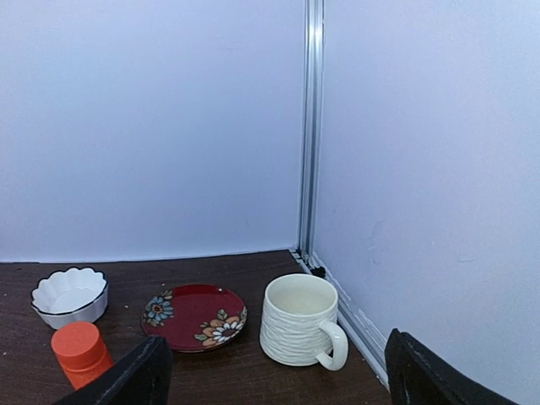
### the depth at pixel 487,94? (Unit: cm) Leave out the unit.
21

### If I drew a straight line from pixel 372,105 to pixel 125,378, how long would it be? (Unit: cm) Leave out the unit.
44

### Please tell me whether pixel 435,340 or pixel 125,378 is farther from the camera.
pixel 435,340

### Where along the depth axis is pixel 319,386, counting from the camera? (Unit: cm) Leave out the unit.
29

